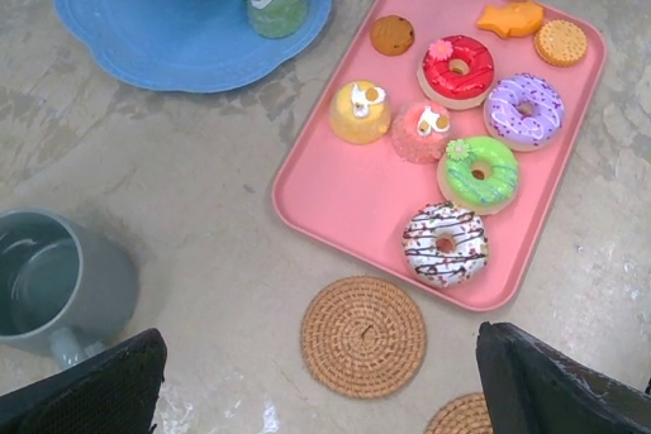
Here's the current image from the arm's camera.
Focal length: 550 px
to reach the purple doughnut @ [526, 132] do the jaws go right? Yes
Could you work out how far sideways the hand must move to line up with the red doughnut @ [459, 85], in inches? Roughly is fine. Right 4 inches
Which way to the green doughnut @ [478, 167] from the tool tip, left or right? Right
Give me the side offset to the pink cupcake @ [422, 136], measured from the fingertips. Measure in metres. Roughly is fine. Right 0.06 metres
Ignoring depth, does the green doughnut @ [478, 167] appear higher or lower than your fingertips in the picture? Higher
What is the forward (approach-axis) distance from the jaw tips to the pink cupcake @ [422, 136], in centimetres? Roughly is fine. 30 centimetres
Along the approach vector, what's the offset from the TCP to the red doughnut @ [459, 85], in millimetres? 340 millimetres
